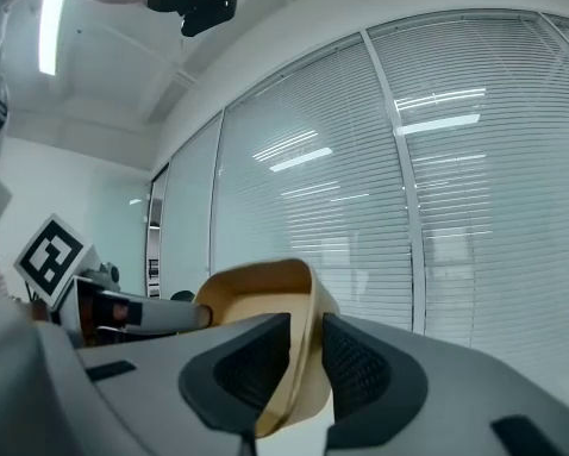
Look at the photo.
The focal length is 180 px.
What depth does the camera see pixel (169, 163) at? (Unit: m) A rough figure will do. 1.92 m
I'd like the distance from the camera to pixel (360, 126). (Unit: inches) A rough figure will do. 23 in
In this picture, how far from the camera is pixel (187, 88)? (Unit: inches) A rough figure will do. 85 in
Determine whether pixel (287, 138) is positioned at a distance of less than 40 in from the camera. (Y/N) Y
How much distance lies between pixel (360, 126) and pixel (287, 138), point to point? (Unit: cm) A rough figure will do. 36 cm
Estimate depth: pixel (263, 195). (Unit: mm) 868 mm
